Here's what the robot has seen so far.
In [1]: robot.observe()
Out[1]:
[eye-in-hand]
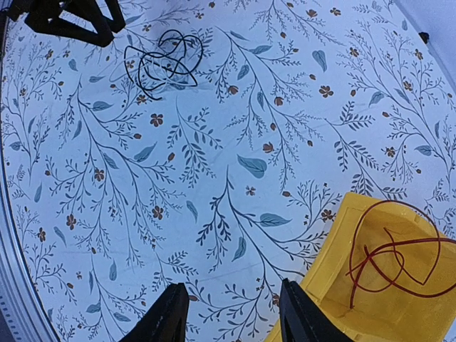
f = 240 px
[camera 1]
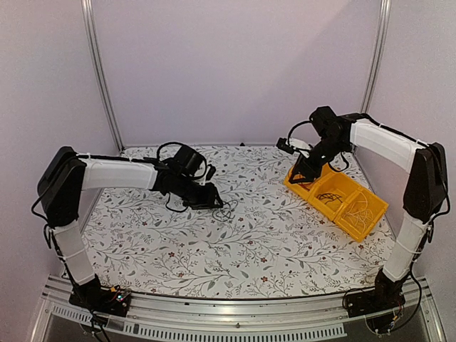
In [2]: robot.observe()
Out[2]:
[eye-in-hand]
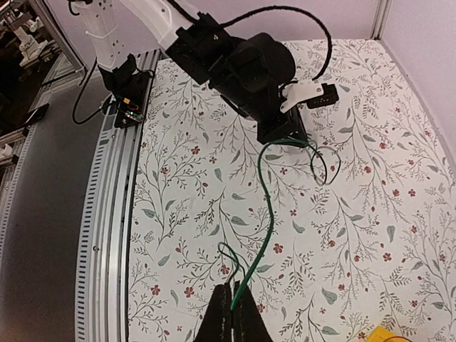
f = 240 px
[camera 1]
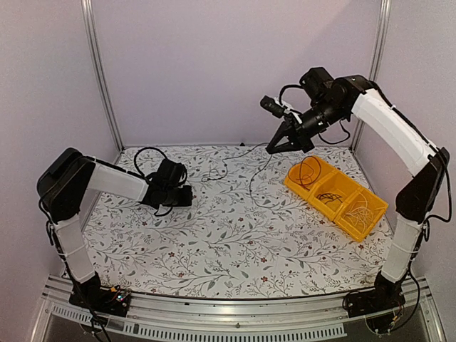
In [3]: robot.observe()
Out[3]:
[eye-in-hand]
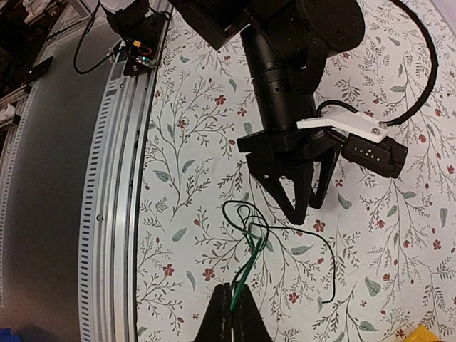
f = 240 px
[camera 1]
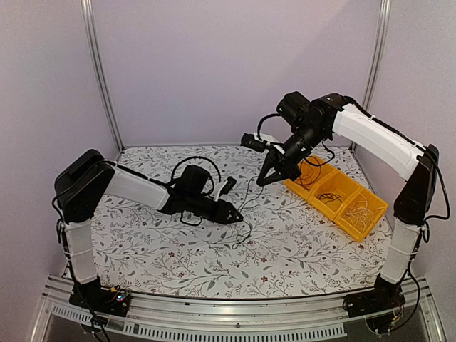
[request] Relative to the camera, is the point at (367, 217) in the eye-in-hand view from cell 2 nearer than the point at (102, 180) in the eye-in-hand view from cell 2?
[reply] Yep
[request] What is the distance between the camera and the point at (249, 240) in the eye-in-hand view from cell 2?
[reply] Around 402 mm
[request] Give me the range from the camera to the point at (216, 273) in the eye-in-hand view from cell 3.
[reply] Around 322 mm
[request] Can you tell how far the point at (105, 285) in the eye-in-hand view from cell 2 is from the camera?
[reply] Around 396 mm
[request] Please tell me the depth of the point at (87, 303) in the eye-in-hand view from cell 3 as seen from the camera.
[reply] Around 341 mm
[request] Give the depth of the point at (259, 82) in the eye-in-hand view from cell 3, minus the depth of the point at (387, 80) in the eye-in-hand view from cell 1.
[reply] -50 mm
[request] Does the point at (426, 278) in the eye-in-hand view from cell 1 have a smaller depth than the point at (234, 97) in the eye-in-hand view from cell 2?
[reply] Yep
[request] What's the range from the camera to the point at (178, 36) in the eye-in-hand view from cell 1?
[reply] Around 281 mm
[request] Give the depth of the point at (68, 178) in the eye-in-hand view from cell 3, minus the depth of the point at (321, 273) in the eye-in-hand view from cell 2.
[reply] 70 mm
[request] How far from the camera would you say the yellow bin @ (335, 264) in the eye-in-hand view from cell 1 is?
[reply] Around 196 mm
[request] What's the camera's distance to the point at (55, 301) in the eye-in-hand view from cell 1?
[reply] Around 244 mm
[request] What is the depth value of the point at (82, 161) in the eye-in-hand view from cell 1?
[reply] Around 266 mm
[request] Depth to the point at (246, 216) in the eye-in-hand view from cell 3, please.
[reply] Around 337 mm
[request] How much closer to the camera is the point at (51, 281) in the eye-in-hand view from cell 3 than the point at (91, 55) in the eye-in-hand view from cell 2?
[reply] 305 mm
